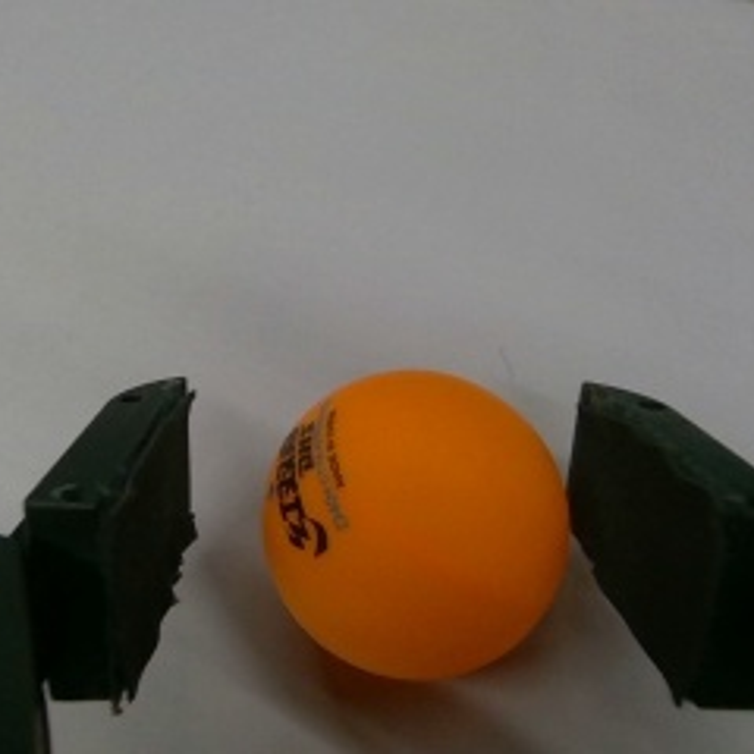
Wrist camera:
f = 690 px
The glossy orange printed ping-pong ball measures 38 millimeters across.
